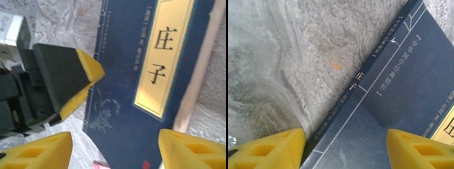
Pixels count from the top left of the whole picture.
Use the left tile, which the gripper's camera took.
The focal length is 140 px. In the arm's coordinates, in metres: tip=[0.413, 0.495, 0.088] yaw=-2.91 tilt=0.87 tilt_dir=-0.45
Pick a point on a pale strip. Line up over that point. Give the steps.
Pale strip: at (198, 81)
Where the gripper would land: (151, 123)
Gap right in the image ≈ 0.040 m
Gap up in the image ≈ 0.038 m
Image right, in the arm's axes = (cos(yaw), sin(yaw)) = (cos(-2.91), sin(-2.91)) = (-0.973, -0.230)
Image up, in the arm's axes = (-sin(yaw), cos(yaw)) = (0.230, -0.973)
Move = gap right · image right + gap up · image up = 0.040 · (-0.973, -0.230) + 0.038 · (0.230, -0.973) = (-0.030, -0.046) m
Goal = tip + move = (0.413, 0.495) + (-0.030, -0.046) = (0.383, 0.449) m
Length of the move = √((-0.030)² + (-0.046)²) = 0.055 m
Lined up before moving (within 0.02 m)? 0.055 ≥ 0.02, so no
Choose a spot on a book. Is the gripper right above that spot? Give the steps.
Book: at (120, 116)
Where the gripper would land: (151, 123)
Gap right in the image ≈ -0.040 m
Gap up in the image ≈ 0.002 m
Image right, in the arm's axes = (cos(yaw), sin(yaw)) = (cos(-2.91), sin(-2.91)) = (-0.973, -0.230)
Image up, in the arm's axes = (-sin(yaw), cos(yaw)) = (0.230, -0.973)
Move = gap right · image right + gap up · image up = -0.040 · (-0.973, -0.230) + 0.002 · (0.230, -0.973) = (0.039, 0.007) m
Goal = tip + move = (0.413, 0.495) + (0.039, 0.007) = (0.452, 0.502) m
Length of the move = √(0.039² + 0.007²) = 0.040 m
Lined up (within 0.02 m)? 0.040 ≥ 0.02, so no
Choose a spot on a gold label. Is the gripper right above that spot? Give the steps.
Gold label: at (164, 56)
Where the gripper would land: (151, 123)
Gap right in the image ≈ 0.016 m
Gap up in the image ≈ 0.061 m
Image right, in the arm's axes = (cos(yaw), sin(yaw)) = (cos(-2.91), sin(-2.91)) = (-0.973, -0.230)
Image up, in the arm's axes = (-sin(yaw), cos(yaw)) = (0.230, -0.973)
Move = gap right · image right + gap up · image up = 0.016 · (-0.973, -0.230) + 0.061 · (0.230, -0.973) = (-0.002, -0.063) m
Goal = tip + move = (0.413, 0.495) + (-0.002, -0.063) = (0.411, 0.432) m
Length of the move = √((-0.002)² + (-0.063)²) = 0.063 m
Lined up (within 0.02 m)? 0.063 ≥ 0.02, so no
